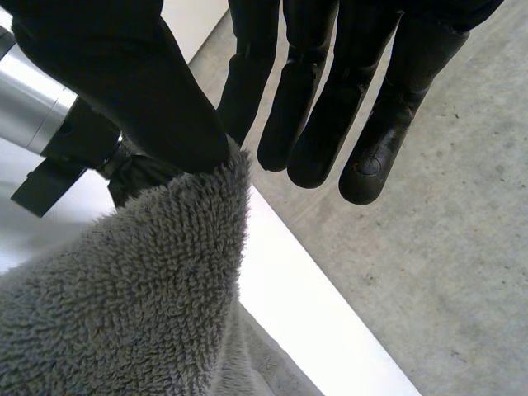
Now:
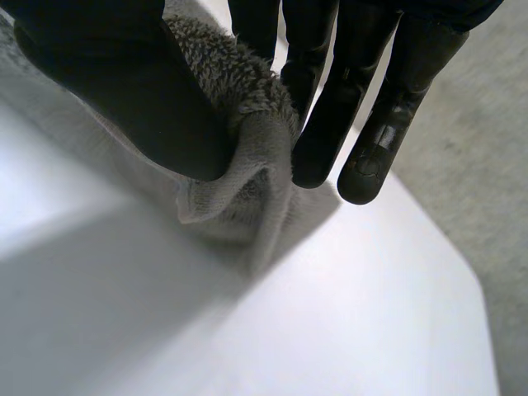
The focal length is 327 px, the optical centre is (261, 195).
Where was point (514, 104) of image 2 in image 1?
[506, 324]
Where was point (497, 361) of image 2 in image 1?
out of view
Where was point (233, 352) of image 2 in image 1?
out of view
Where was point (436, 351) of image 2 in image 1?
out of view
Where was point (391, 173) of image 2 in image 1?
[403, 374]
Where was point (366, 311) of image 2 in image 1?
out of view
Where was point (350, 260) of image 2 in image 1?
out of view
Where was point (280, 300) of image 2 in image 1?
out of view
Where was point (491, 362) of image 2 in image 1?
out of view
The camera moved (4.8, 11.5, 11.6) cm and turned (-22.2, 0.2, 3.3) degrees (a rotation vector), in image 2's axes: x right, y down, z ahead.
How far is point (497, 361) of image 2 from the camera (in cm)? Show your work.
In image 1: out of view, so can't triangulate
Depth by eye ≈ 64.7 cm
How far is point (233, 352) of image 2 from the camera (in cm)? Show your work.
In image 1: out of view, so can't triangulate
Depth by eye ≈ 18.6 cm
